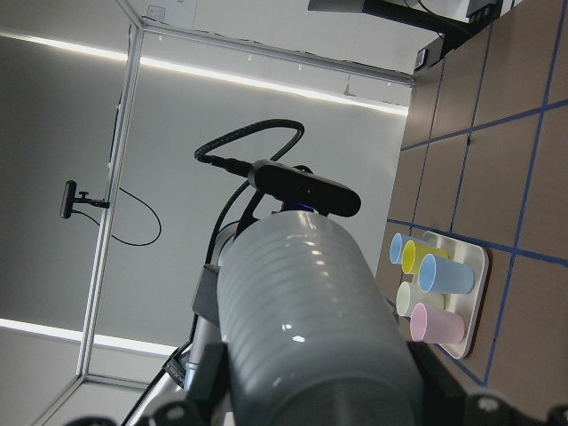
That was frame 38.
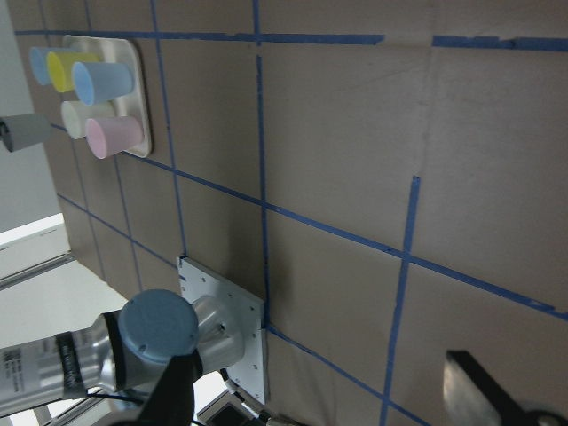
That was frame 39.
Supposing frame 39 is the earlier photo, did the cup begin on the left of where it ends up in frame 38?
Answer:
Yes.
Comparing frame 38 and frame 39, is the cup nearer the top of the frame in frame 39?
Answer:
Yes.
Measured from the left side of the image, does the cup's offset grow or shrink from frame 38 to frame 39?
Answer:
Shrink.
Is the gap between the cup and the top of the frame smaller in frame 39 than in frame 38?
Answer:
Yes.
